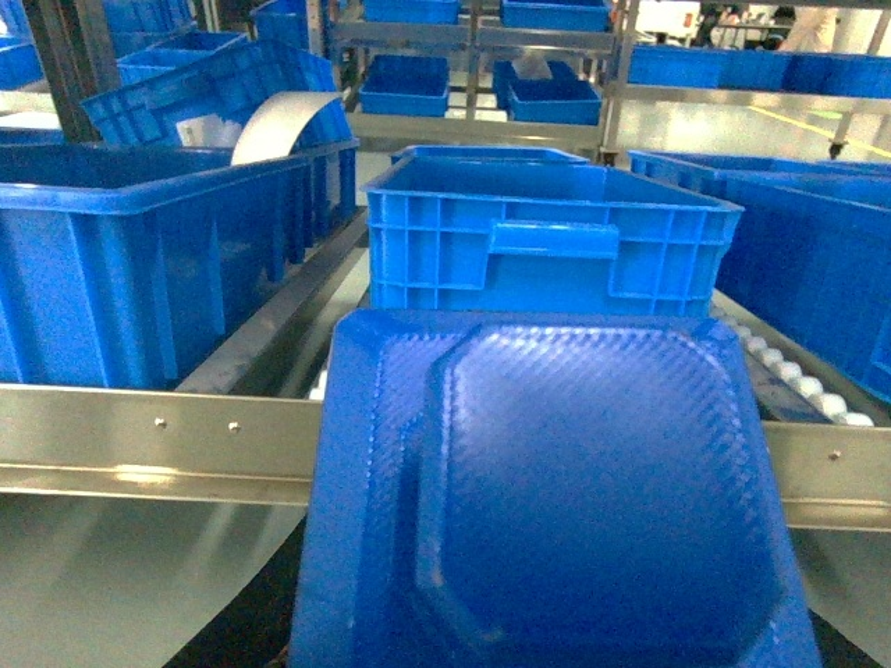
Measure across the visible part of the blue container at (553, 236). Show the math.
True size ≈ 30.3 cm
Endpoints: (371, 231), (730, 242)
Apparent size = √((730 - 371)² + (242 - 231)²) = 359 px
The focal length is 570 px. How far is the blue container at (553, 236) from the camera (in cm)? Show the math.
Depth = focal length · true size / apparent size = 570 · 30.3 / 359 = 48.1 cm
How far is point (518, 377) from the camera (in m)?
0.09
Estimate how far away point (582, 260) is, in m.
0.47
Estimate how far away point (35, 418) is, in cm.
43.1
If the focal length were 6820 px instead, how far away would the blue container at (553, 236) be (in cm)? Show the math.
Depth = focal length · true size / apparent size = 6820 · 30.3 / 359 = 575.6 cm
